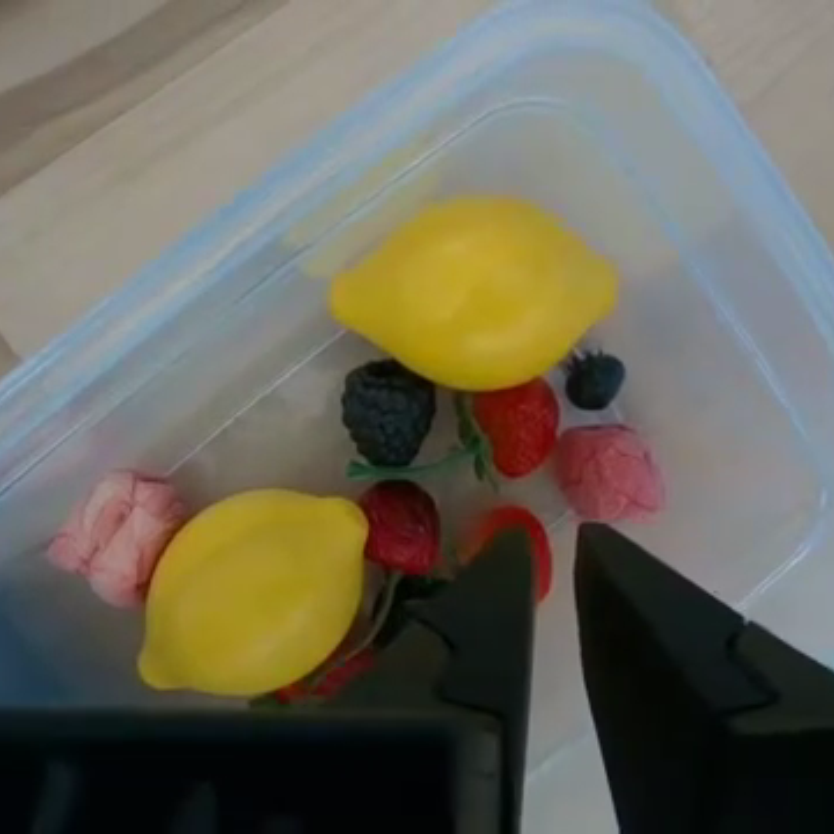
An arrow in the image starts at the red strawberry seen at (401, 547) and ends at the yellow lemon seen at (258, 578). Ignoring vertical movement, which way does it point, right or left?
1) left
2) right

1

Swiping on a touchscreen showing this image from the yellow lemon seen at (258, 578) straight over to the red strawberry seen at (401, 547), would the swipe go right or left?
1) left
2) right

2

